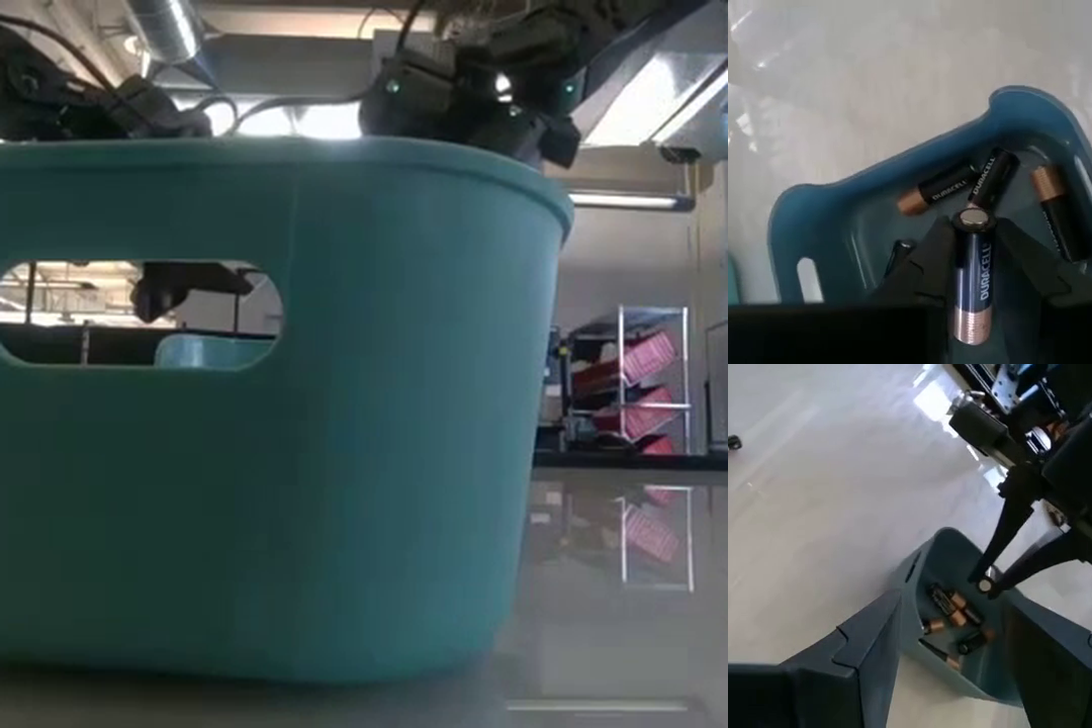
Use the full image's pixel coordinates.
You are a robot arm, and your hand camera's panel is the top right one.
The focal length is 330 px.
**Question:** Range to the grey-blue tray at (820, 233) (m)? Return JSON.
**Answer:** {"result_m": 0.196}

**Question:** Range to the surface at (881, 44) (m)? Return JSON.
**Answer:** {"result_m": 0.222}

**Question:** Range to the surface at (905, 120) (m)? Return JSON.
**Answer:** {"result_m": 0.210}

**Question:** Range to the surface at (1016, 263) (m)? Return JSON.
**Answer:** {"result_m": 0.073}

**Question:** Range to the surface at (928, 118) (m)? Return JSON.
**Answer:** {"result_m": 0.203}

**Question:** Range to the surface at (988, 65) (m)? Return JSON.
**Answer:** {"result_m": 0.188}

